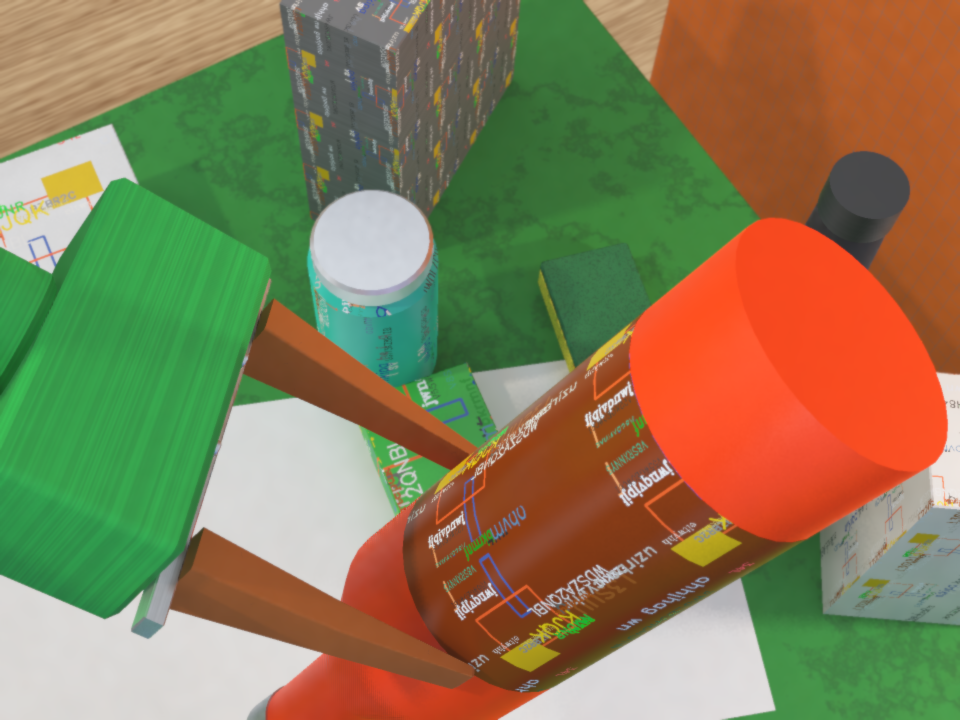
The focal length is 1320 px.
Say the depth of the bottle at column 644, row 481. Give it in cm.
34.0 centimetres
Figure out whether the spot at pixel column 646, row 216 or the jar at column 377, row 283 is nearer the camera.
the jar at column 377, row 283
please estimate depth for the spot at pixel column 290, row 692
Give it in cm.
49.8 centimetres
